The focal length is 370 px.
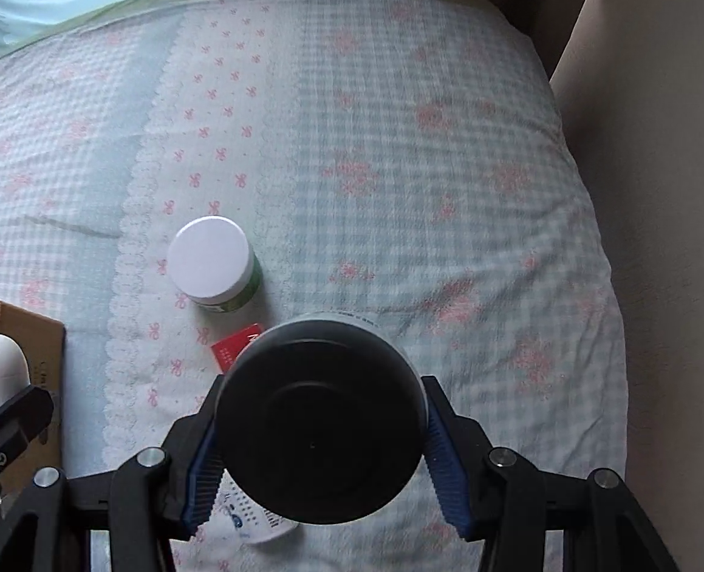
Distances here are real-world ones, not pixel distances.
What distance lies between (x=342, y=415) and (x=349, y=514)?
30mm

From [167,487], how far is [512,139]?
0.44 m

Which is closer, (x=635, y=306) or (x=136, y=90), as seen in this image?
(x=136, y=90)

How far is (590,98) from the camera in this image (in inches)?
19.66

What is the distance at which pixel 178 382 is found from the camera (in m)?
0.29

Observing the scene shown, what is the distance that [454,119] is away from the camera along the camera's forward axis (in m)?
0.38

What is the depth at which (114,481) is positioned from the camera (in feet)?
0.19

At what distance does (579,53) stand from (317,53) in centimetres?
49.9

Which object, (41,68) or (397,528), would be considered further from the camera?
(41,68)

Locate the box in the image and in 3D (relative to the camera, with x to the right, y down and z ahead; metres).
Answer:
(31, 336), at (-0.285, 0.045, 0.240)

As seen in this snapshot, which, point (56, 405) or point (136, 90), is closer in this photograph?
point (56, 405)

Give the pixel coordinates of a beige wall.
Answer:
[688, 238]

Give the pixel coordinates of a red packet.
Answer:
(235, 349)

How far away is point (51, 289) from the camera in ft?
0.99

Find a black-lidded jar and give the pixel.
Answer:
(319,421)

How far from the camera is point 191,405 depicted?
0.29 m

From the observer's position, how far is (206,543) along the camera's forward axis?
0.25m

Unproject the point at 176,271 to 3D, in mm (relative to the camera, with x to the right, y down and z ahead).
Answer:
(-135, -12, 264)

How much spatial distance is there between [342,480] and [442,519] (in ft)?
0.84

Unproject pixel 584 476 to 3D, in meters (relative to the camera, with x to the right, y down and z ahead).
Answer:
(0.232, 0.183, 0.277)

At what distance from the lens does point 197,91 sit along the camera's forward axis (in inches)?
14.57
